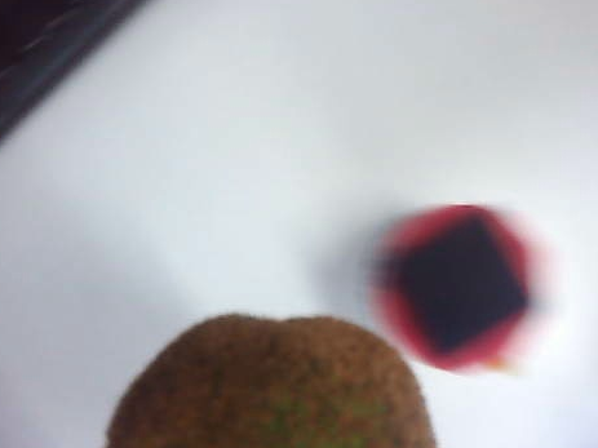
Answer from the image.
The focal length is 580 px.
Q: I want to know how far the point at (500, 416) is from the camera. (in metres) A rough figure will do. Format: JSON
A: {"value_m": 0.21}
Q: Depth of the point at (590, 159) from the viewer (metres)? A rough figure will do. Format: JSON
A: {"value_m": 0.22}
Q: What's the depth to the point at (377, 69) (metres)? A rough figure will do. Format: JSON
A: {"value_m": 0.22}
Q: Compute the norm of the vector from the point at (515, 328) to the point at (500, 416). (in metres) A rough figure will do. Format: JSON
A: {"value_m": 0.06}
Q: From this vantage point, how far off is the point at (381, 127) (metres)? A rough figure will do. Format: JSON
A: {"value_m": 0.22}
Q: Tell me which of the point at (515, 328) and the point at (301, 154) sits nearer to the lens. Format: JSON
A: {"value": "point at (515, 328)"}
